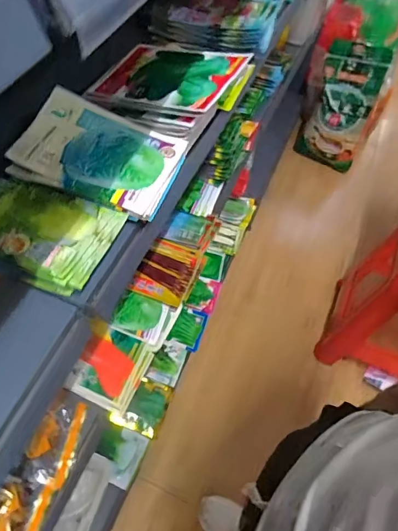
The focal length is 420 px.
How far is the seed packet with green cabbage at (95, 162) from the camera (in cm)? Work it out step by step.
Opposite edges: (28, 126), (170, 186)
Physical span ~ 19.4 cm
Span in the image = sqrt((170 - 28)**2 + (186 - 126)**2) = 154 px
Depth = focal length * physical span / span in the image = 420 * 19.4 / 154 = 52.9 cm
